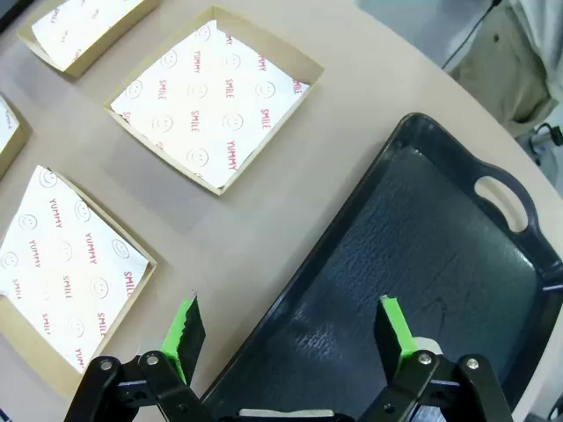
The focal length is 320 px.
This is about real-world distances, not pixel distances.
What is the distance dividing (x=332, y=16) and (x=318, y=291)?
29.3 cm

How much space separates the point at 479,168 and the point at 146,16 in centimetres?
38.3

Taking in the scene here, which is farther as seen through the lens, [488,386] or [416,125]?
[416,125]

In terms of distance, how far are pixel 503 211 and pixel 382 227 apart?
155 millimetres

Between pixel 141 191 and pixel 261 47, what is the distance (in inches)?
6.87

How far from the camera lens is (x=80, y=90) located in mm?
254

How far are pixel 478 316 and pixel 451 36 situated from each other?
1.344 metres

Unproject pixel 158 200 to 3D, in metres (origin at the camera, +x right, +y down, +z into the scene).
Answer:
(-0.101, -0.014, 0.249)

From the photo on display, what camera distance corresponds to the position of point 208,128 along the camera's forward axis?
0.262 m

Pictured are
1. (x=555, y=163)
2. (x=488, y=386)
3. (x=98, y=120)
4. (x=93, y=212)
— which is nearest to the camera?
(x=488, y=386)

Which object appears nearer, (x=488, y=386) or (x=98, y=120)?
(x=488, y=386)

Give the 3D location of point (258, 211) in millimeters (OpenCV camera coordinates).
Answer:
(-19, -6, 258)

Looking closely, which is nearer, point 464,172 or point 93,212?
point 93,212

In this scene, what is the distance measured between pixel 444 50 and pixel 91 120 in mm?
1333

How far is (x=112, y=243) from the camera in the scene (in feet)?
0.758

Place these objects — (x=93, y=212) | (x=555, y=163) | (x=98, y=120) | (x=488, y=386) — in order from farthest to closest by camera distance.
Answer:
(x=555, y=163), (x=98, y=120), (x=93, y=212), (x=488, y=386)

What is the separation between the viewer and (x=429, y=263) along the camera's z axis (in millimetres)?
264

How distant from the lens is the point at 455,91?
1.024 feet

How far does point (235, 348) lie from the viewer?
238 mm

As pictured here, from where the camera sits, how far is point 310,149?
0.273 metres

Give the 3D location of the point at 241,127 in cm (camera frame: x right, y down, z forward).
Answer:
(-3.5, -7.8, 26.5)

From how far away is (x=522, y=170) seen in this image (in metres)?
0.309

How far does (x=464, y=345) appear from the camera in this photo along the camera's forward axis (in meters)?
0.257
